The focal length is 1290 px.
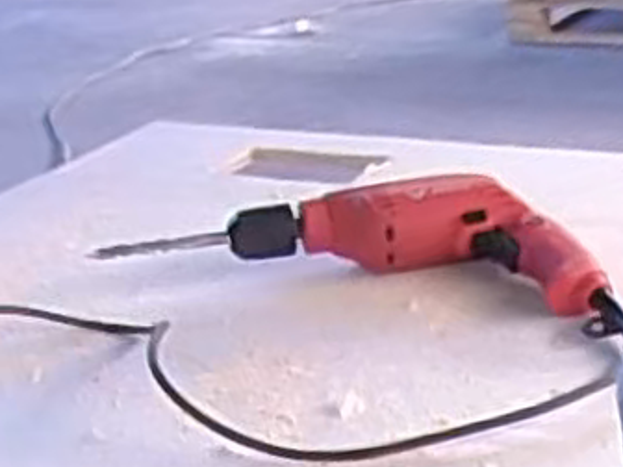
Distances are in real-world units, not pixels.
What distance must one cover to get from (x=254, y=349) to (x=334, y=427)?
0.421ft

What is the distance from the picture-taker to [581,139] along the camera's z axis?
2.500 meters

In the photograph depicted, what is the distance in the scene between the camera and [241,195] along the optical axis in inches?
47.12

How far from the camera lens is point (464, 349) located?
85.6cm

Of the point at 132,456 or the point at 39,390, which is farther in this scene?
the point at 39,390

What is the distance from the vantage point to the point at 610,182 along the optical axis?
3.925 feet

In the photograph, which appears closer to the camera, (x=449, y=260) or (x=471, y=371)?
(x=471, y=371)

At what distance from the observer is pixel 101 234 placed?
1.115 metres

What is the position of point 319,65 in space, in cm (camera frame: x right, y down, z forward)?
(1.9, -37.3, 287.2)

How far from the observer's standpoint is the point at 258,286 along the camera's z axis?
3.182 feet

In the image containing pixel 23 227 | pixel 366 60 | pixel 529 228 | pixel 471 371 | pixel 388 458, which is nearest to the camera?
pixel 388 458

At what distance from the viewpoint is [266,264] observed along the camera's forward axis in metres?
0.989

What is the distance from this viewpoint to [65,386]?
0.851 metres

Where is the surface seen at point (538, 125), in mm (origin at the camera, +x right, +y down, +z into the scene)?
(453, -217, 2545)

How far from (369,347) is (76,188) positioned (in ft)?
1.589

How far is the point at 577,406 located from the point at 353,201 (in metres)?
0.282

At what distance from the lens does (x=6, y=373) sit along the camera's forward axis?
0.876 m

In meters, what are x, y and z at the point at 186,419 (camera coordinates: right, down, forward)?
(-0.074, 0.110, 0.769)

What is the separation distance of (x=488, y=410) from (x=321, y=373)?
119mm

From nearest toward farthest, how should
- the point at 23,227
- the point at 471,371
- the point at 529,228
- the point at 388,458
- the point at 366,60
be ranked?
the point at 388,458 < the point at 471,371 < the point at 529,228 < the point at 23,227 < the point at 366,60

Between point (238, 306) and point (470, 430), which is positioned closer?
point (470, 430)

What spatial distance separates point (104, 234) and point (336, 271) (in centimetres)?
24.0

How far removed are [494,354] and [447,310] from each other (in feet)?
0.247
